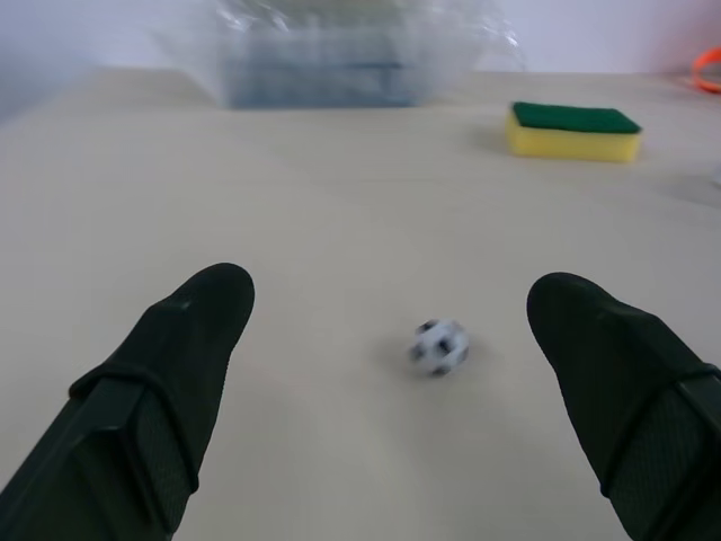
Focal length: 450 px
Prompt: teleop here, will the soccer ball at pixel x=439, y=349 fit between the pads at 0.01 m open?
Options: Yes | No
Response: No

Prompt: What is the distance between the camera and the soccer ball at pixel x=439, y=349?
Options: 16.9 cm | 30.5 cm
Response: 16.9 cm

